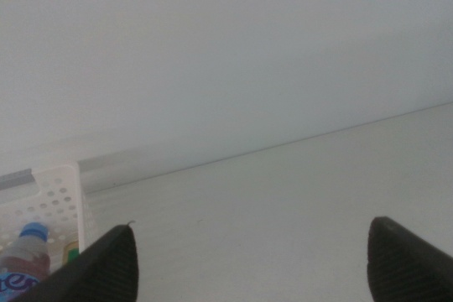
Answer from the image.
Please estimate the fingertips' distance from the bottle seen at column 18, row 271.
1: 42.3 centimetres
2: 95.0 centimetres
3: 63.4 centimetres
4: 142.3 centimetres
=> 1
